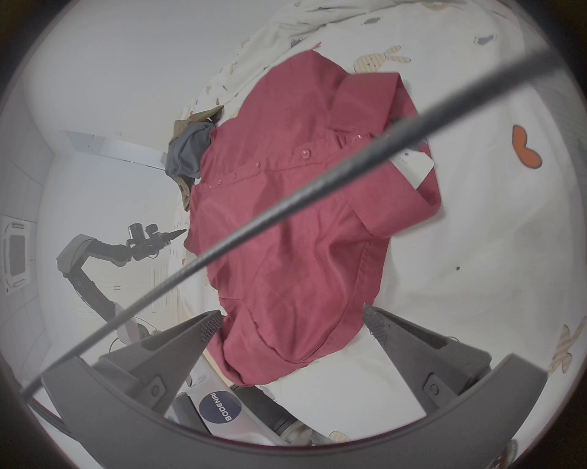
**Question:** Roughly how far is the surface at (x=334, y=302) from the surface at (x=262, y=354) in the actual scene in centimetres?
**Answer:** approx. 10.6 centimeters

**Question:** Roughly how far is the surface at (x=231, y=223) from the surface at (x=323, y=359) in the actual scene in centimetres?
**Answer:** approx. 25.5 centimeters

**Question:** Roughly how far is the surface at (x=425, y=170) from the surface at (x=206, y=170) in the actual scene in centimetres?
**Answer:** approx. 57.4 centimeters

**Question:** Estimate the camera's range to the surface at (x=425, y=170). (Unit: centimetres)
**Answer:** approx. 10.0 centimeters

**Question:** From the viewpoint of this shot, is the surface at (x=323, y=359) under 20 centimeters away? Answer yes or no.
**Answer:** yes

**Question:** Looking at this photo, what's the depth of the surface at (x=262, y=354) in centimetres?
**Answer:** approx. 14.8 centimeters

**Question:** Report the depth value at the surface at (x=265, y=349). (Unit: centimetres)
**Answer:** approx. 14.3 centimeters

